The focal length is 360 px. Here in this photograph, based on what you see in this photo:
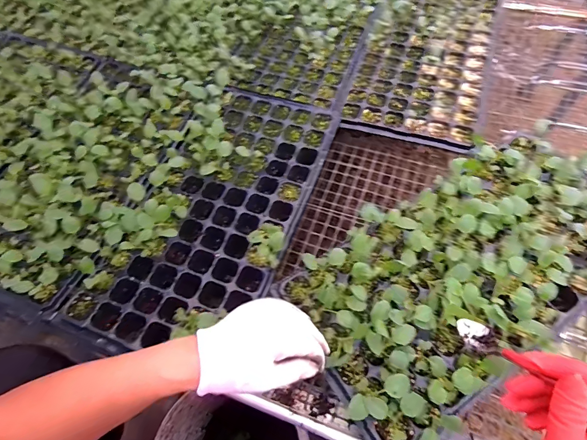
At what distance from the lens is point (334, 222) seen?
633 mm

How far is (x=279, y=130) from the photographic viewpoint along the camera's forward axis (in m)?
0.697

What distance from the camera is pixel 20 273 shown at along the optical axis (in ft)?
1.728

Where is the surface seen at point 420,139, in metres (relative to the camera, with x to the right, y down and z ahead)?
(0.241, -0.152, 0.681)

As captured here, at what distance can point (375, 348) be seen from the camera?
0.453m

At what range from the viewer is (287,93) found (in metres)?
0.737

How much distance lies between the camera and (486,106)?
69.3cm

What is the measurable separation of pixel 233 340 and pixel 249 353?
21 mm

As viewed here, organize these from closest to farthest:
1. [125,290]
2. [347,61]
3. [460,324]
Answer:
[460,324]
[125,290]
[347,61]

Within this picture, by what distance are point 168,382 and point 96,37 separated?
0.834 metres

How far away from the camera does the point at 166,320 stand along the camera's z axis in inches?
20.24

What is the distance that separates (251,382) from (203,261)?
293mm

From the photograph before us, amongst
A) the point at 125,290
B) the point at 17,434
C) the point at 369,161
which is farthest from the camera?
the point at 369,161

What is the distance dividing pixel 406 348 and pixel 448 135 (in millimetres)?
406

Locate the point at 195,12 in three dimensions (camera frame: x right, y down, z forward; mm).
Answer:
(-225, -478, 836)

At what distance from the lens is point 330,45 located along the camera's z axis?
31.21 inches

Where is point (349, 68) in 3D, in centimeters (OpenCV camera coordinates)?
(11.9, -32.0, 76.1)

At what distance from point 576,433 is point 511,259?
0.284 m

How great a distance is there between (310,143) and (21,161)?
52.2 centimetres

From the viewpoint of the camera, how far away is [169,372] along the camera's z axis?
320mm

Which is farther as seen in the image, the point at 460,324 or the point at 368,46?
the point at 368,46

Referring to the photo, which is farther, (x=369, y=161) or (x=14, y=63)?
(x=14, y=63)

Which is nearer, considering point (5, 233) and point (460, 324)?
point (460, 324)
